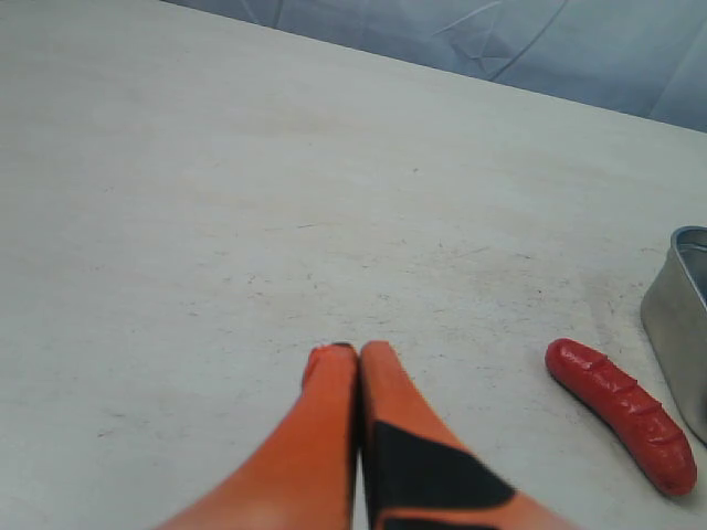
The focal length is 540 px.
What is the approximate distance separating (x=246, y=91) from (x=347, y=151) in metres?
0.120

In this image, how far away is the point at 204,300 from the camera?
1.023ft

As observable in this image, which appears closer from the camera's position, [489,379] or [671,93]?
[489,379]

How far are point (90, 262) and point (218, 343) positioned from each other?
93 mm

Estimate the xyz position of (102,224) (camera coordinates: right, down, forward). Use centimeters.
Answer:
(-15.5, -1.0, 34.0)

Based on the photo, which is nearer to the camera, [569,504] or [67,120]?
[569,504]

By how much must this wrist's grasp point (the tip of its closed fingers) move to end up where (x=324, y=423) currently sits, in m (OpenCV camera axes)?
(-0.006, -0.004, -0.036)

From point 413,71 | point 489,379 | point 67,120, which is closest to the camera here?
point 489,379

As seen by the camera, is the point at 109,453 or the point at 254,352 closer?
the point at 109,453

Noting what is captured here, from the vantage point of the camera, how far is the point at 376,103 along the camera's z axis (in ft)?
1.800

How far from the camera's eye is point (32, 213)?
33.4cm

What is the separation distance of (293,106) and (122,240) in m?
0.230

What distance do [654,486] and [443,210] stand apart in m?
0.227

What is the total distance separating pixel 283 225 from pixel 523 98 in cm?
39.1

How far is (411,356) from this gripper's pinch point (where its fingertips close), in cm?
20.2

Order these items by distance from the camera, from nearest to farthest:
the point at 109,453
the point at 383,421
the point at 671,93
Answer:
the point at 383,421, the point at 109,453, the point at 671,93

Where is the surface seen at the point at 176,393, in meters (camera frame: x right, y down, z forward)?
(-0.086, 0.075, 0.266)

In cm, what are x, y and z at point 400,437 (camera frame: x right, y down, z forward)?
(0.7, 2.9, 7.9)

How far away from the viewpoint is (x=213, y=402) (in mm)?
267

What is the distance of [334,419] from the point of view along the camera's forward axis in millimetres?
84

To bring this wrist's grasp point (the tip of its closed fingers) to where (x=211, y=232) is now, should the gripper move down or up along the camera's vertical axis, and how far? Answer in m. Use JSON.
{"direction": "up", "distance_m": 0.037}

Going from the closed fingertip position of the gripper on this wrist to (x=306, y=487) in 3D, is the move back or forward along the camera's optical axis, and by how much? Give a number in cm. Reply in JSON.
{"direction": "back", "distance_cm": 5.3}

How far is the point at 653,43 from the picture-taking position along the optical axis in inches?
26.48

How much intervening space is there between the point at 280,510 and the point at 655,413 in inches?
11.25

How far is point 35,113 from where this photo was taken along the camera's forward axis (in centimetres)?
41.1

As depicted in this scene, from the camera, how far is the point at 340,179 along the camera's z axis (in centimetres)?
43.4

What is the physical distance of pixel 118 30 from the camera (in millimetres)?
543
